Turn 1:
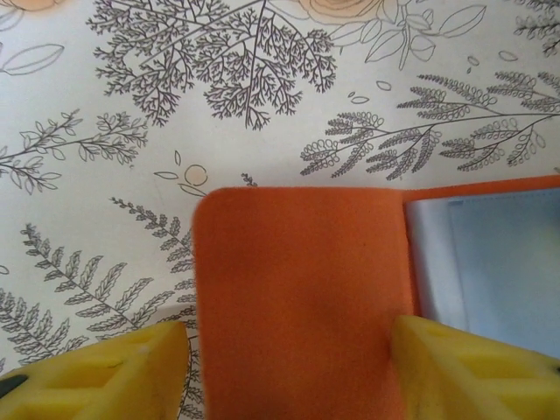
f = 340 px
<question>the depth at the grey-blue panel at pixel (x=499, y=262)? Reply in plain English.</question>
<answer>In this image, the depth of the grey-blue panel at pixel (x=499, y=262) is roughly 4.2 inches.</answer>
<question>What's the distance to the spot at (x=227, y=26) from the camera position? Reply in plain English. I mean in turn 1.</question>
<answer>Along the camera's viewing axis, the spot at (x=227, y=26) is 4.7 inches out.</answer>
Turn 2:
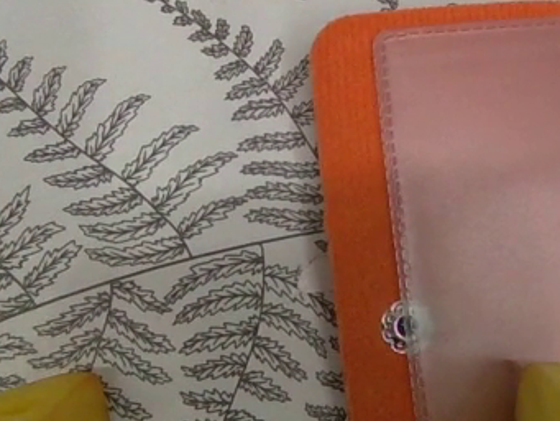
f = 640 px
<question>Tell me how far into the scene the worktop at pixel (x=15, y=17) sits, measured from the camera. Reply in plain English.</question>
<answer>The worktop at pixel (x=15, y=17) has a depth from the camera of 4.3 inches.</answer>
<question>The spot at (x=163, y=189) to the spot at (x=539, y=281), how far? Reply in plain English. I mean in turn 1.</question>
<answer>The 3D distance between the spot at (x=163, y=189) and the spot at (x=539, y=281) comes to 4.9 inches.</answer>
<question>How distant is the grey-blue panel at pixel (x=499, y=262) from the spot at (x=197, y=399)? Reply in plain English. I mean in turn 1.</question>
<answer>Measured point to point, the spot at (x=197, y=399) and the grey-blue panel at pixel (x=499, y=262) are 4.1 inches apart.</answer>
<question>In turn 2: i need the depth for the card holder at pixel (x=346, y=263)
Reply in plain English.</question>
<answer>The card holder at pixel (x=346, y=263) is at a depth of 4.0 inches.</answer>
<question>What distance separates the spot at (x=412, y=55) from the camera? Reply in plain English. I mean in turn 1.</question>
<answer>Relative to the camera, the spot at (x=412, y=55) sits at a depth of 4.8 inches.</answer>
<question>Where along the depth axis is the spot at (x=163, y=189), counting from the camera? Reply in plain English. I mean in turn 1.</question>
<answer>The distance from the camera to the spot at (x=163, y=189) is 4.4 inches.</answer>
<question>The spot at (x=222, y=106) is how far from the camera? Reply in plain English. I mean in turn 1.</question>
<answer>The distance from the camera to the spot at (x=222, y=106) comes out to 4.6 inches.</answer>
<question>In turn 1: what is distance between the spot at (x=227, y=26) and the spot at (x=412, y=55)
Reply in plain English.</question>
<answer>The actual distance between the spot at (x=227, y=26) and the spot at (x=412, y=55) is close to 2.6 inches.</answer>
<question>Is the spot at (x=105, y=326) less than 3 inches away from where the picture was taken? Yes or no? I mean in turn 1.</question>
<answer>No.</answer>
